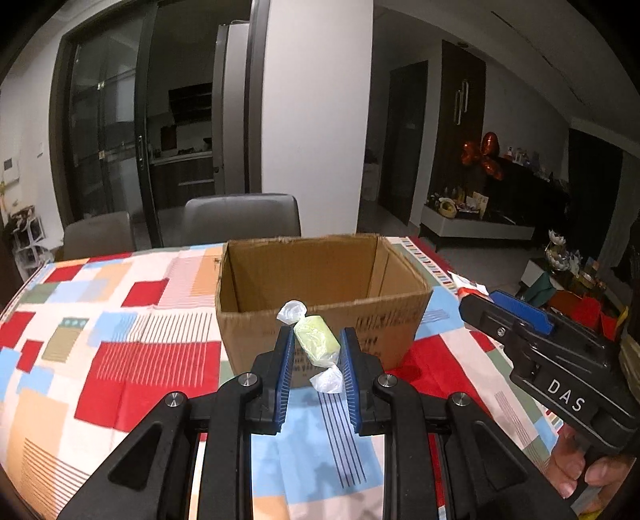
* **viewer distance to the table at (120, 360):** 11.5 inches
